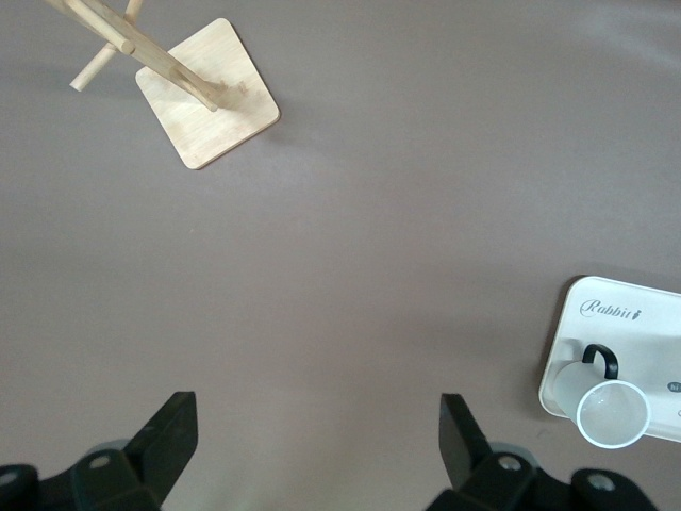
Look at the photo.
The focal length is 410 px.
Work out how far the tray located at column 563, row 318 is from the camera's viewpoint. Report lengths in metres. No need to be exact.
About 0.61 m.
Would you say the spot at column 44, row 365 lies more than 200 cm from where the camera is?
No.
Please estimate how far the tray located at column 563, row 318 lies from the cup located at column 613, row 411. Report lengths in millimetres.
About 147 mm.
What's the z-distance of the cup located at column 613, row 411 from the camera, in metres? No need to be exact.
About 0.59 m.
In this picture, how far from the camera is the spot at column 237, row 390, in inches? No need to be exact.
About 26 in.
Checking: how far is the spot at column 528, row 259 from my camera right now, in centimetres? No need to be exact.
About 61 cm.
